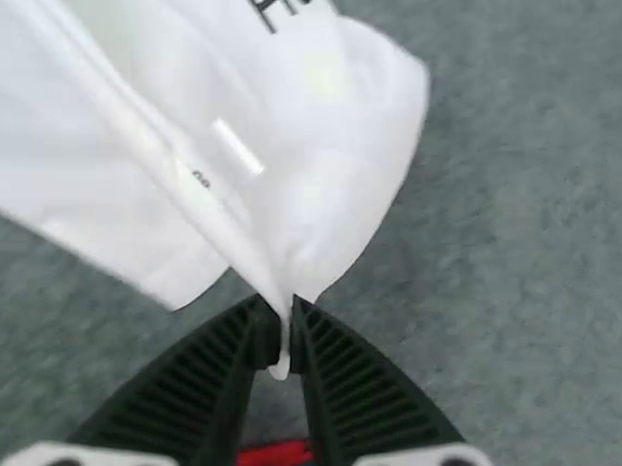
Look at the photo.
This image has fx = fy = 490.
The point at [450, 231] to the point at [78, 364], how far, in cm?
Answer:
roughly 19.2 cm
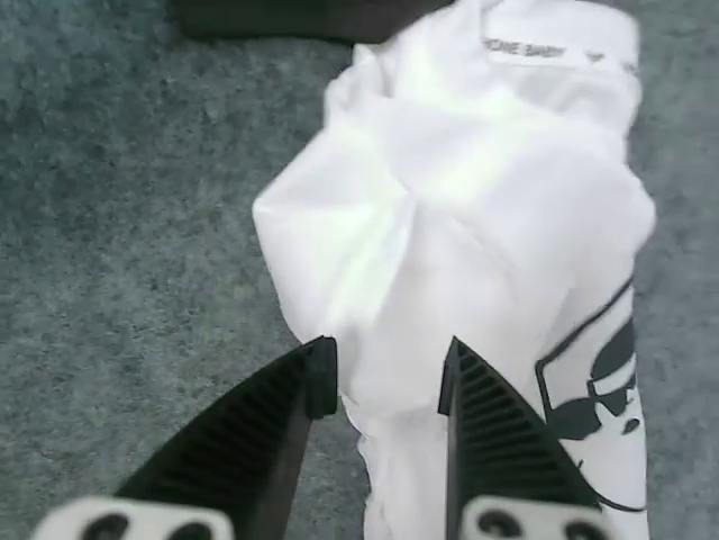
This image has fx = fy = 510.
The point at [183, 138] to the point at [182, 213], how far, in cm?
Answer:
roughly 2.6 cm
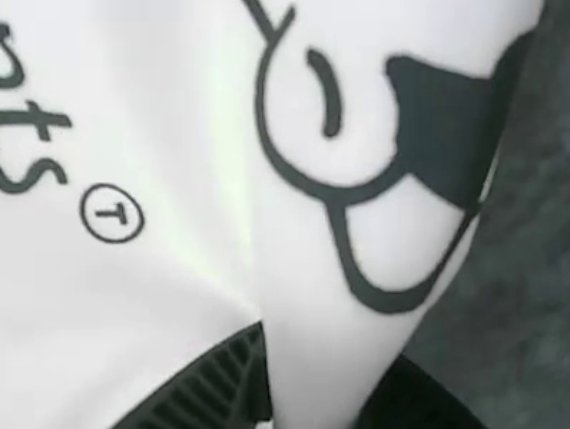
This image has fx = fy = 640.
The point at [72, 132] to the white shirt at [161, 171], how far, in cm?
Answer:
roughly 1.8 cm
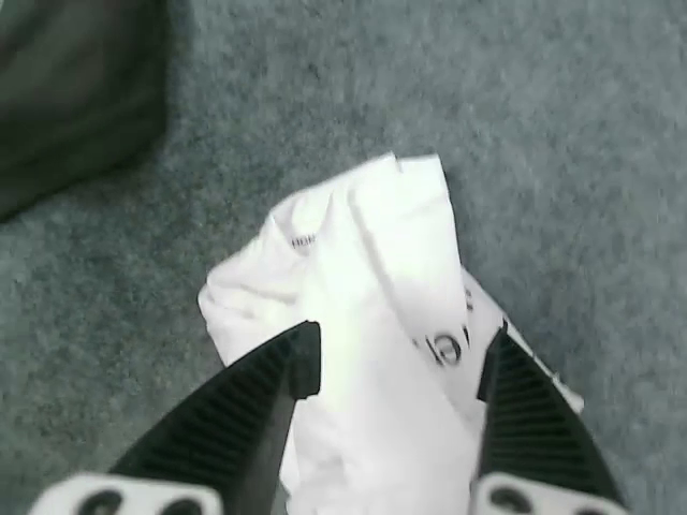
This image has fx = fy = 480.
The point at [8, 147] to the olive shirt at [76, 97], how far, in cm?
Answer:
roughly 3.6 cm
